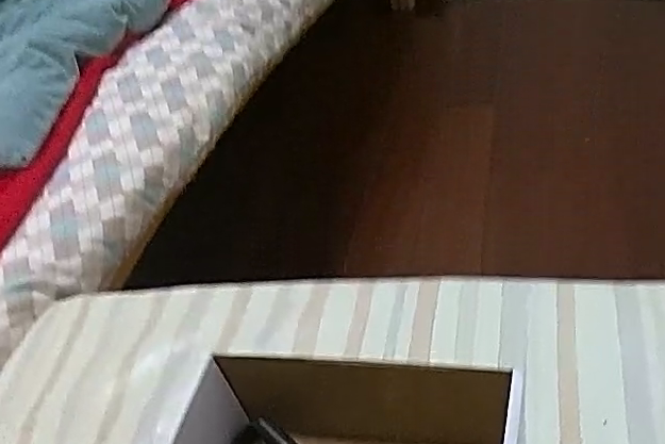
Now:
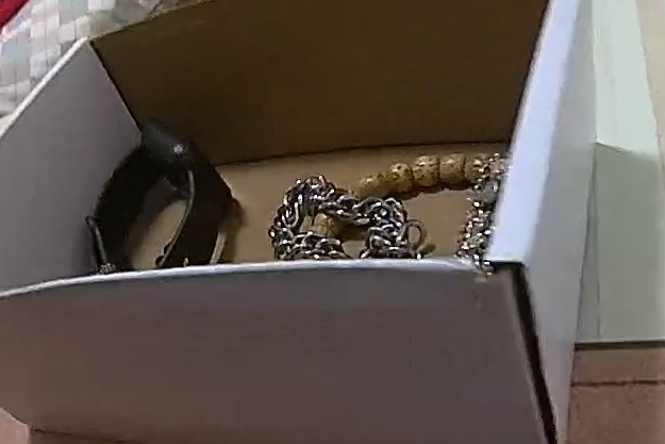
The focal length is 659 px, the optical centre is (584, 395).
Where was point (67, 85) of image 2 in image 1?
[205, 393]
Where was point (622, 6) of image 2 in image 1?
[547, 321]
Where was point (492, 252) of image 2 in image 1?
out of view
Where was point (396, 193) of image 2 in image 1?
out of view
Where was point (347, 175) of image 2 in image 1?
out of view
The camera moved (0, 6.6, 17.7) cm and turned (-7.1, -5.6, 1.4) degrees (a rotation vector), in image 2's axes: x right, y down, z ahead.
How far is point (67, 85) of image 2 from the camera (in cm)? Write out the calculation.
Same point in image 1: (205, 393)
Lens distortion: too large to triangulate
Estimated depth ≈ 15.1 cm
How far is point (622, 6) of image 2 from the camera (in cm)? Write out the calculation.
Same point in image 1: (547, 321)
Lens distortion: too large to triangulate
Estimated depth ≈ 24.8 cm
